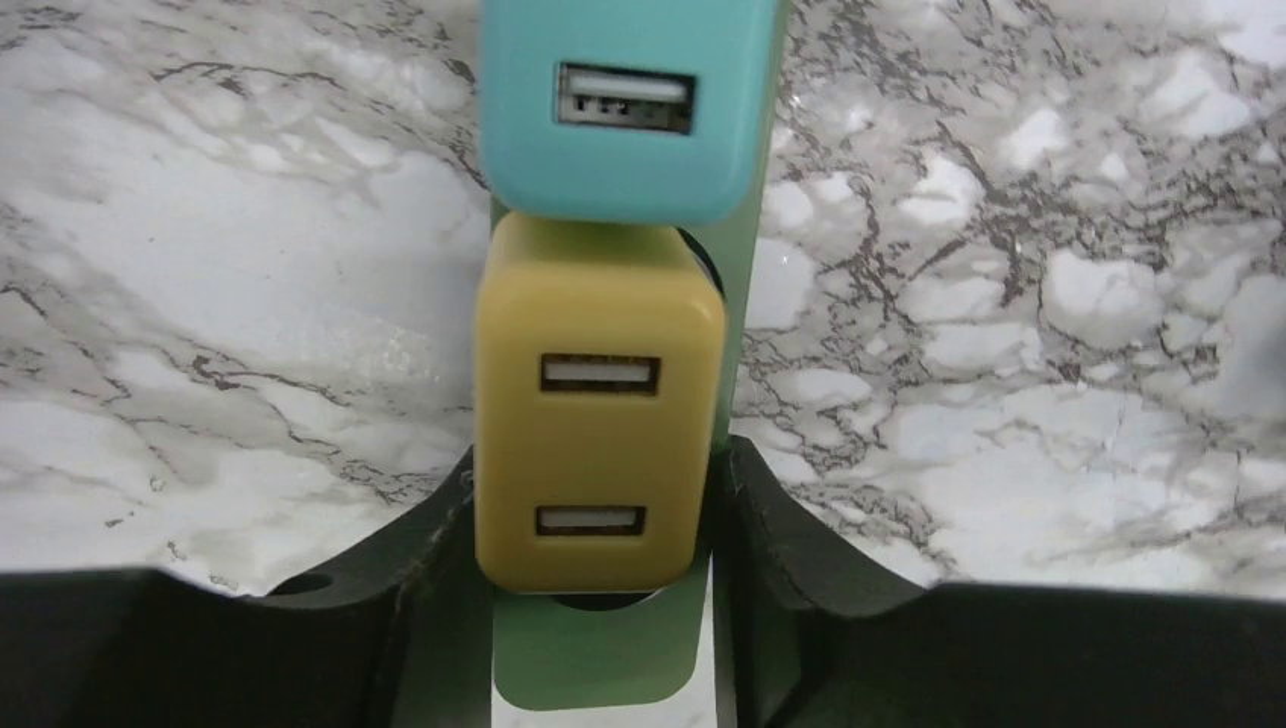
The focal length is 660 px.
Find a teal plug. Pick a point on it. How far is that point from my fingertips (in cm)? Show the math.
Where the fingertips would meet: pixel (617, 455), depth ≈ 14.9 cm
Teal plug: pixel (622, 84), depth ≈ 5.8 cm
Ahead = object depth − fingertip depth = 5.8 − 14.9 = -9.1 cm
Right of the fingertips ≈ 0.5 cm
Down from the fingertips ≈ -4.4 cm
Total distance = √(ahead² + right² + down²) = √((-9.1)² + 0.5² + (-4.4)²) = 10.1 cm
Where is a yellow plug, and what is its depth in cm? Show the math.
Location: (601, 304)
Edge pixels: (475, 398), (712, 422)
Size in pixels = √((712 − 475)² + (422 − 398)²) = 238 px
Real size ≈ 2.5 cm
Distance from the camera = focal length × real size / size in pixels = 660 × 2.5 / 238 = 6.9 cm
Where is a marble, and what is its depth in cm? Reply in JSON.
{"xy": [1010, 390], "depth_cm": 17.1}
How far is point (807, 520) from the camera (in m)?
0.096
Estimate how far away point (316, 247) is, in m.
0.129
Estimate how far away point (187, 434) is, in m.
0.139
